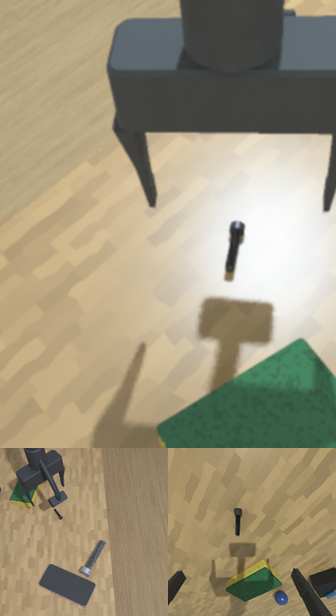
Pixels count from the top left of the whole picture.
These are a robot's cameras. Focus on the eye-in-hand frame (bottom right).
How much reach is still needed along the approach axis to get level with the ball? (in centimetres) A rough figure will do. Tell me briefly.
6 cm forward.
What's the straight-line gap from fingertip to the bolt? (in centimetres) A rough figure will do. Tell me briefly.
9 cm in a straight line.
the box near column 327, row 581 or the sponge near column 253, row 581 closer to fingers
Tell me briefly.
The sponge sits closer.
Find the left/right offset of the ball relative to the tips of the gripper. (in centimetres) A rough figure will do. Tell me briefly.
Roughly 10 cm to the right for the ball.
